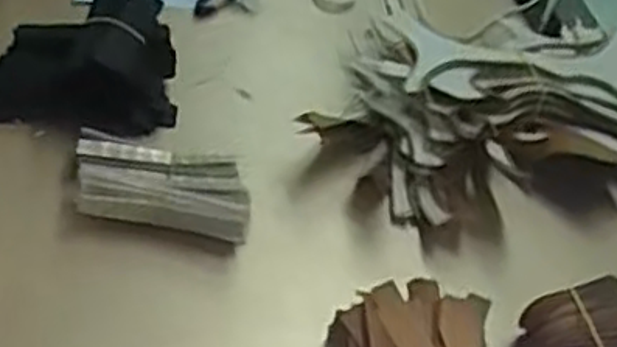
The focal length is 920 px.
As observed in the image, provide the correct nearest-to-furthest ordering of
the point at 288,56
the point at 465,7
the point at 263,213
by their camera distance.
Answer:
1. the point at 263,213
2. the point at 288,56
3. the point at 465,7

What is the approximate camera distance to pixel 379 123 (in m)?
0.729

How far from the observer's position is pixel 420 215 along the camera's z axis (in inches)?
27.11

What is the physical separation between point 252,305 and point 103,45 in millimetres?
237

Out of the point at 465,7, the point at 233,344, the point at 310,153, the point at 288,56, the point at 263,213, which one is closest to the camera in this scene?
the point at 233,344

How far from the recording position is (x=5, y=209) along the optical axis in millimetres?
623

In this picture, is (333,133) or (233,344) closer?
(233,344)

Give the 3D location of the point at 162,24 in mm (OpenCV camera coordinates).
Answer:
(-116, -119, 727)

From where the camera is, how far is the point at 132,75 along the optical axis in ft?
2.267

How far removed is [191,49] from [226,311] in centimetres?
25.6

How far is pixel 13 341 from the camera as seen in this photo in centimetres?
53.9

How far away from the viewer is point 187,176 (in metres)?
0.634

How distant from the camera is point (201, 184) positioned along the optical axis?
24.76 inches

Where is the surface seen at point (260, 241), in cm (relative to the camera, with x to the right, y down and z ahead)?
(-3.3, 4.6, 62.9)

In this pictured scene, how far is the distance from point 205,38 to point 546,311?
1.165ft

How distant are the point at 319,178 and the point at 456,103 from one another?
113 millimetres

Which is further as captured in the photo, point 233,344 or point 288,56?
point 288,56

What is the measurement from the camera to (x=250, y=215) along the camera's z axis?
63.0 centimetres

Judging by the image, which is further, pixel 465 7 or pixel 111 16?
pixel 465 7

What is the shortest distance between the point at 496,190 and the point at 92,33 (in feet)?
1.121

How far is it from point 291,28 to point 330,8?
2.41 inches

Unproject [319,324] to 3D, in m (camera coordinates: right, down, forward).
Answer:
(0.006, 0.095, 0.590)

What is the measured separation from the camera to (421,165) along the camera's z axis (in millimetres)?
695
